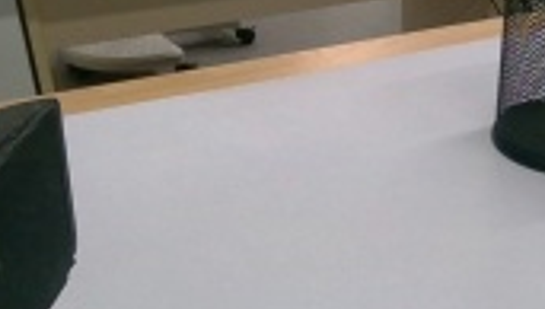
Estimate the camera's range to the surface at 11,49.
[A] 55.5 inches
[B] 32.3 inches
[A] 55.5 inches
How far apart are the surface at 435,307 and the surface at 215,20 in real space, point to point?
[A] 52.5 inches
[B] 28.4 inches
[A] 52.5 inches
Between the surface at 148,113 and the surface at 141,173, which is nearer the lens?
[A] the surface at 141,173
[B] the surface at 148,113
[A] the surface at 141,173
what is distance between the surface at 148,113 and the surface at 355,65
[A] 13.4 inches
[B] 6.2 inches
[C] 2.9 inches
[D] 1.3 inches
[B] 6.2 inches
